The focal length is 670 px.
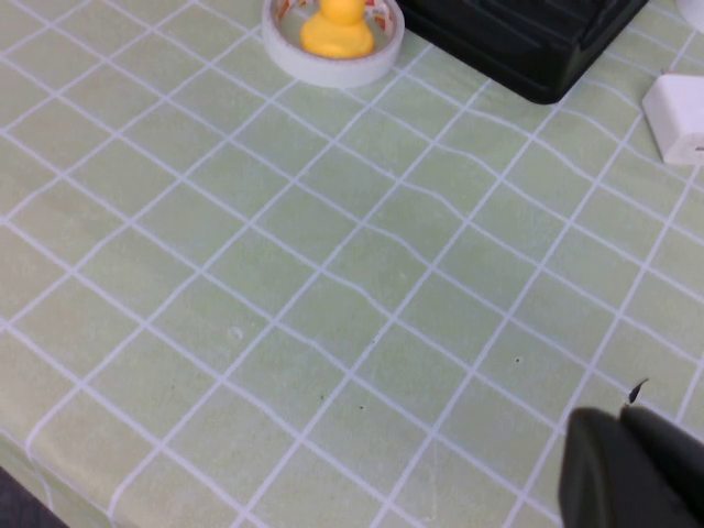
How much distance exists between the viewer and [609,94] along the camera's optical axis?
45.2 centimetres

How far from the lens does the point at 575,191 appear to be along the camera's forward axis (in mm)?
401

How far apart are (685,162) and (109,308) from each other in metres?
0.354

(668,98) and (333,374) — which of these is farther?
(668,98)

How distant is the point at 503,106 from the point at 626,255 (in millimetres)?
125

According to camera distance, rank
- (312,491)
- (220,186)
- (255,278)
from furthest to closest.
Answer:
1. (220,186)
2. (255,278)
3. (312,491)

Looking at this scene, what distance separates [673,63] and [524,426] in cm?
31.3

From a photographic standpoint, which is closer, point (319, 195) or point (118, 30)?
point (319, 195)

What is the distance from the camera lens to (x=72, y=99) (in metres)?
0.388

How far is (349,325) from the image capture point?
33.5 cm

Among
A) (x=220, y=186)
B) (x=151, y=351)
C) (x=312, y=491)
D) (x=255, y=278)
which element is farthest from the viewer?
(x=220, y=186)

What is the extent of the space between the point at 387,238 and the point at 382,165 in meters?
0.052

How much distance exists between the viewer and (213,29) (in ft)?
1.426

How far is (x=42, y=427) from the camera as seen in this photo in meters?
0.290

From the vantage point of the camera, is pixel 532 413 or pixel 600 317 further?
pixel 600 317

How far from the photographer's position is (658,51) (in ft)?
1.592

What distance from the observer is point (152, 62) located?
0.411 meters

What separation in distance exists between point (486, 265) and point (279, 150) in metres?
0.136

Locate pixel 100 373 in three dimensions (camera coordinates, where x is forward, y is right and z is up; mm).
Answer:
(306, -113, -43)

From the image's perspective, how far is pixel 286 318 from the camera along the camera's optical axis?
0.332 m

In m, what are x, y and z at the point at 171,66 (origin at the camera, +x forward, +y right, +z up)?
(0.412, -0.109, 0.130)

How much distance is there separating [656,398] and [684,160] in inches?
6.71

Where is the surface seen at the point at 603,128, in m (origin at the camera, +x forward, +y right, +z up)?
(0.434, 0.164, 0.097)
